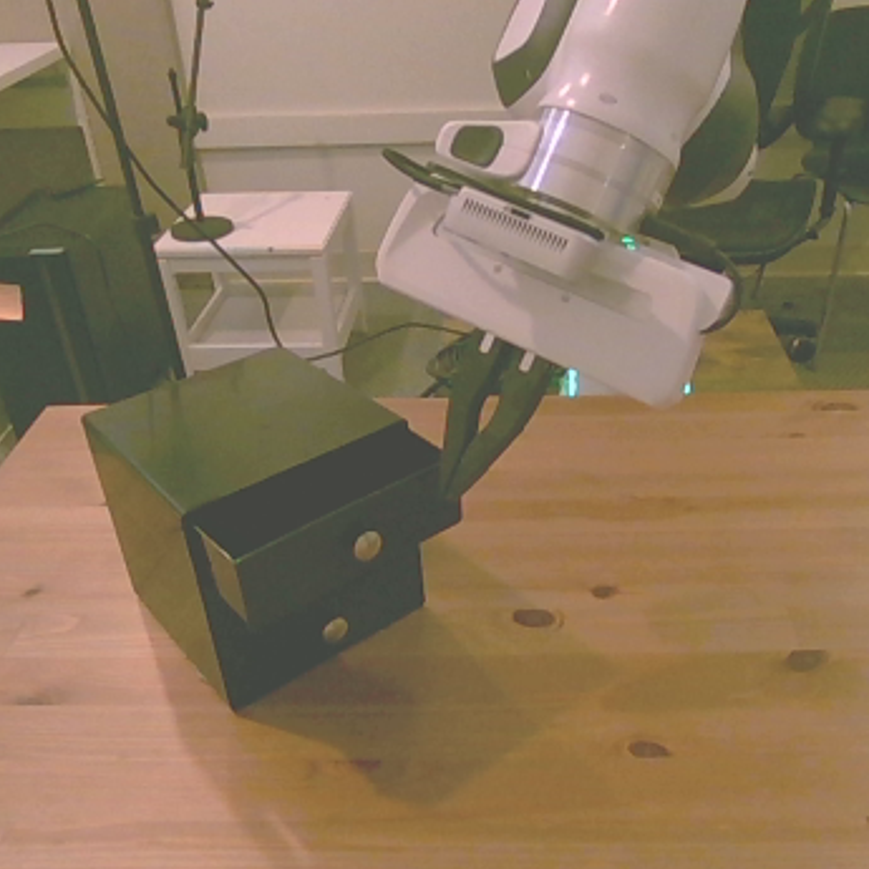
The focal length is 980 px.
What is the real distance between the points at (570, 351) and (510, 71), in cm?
18.2
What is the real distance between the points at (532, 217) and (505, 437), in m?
0.126
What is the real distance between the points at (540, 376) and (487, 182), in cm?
11.5
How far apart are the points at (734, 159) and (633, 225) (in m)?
0.138
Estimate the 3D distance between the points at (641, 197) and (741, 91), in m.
0.158
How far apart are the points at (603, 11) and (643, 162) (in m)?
0.081
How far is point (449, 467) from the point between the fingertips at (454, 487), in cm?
1.6
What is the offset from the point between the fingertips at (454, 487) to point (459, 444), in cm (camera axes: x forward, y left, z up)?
-1.3, -0.3, 2.5
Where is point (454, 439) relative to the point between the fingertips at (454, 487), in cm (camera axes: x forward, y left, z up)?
-1.2, 0.0, 2.8
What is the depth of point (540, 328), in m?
0.548
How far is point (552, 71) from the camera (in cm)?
55.8
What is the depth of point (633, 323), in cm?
53.0
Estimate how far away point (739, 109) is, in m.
0.620
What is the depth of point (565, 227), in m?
0.533
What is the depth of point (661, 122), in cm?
52.0
